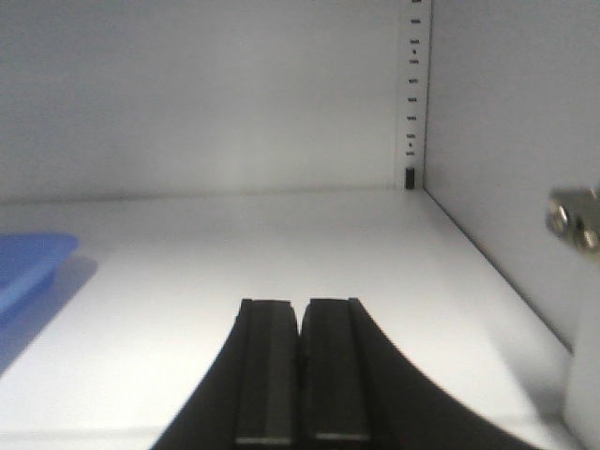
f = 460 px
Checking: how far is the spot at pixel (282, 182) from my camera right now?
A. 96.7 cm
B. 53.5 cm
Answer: B
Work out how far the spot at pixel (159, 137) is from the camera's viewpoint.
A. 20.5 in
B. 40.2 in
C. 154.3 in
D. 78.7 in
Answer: A
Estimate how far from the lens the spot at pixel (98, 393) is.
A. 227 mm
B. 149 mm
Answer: A
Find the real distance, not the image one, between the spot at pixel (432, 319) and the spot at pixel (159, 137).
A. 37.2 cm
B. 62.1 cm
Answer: A
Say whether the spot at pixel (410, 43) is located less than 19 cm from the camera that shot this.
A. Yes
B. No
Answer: B
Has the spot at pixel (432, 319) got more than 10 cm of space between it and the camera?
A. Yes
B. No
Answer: A
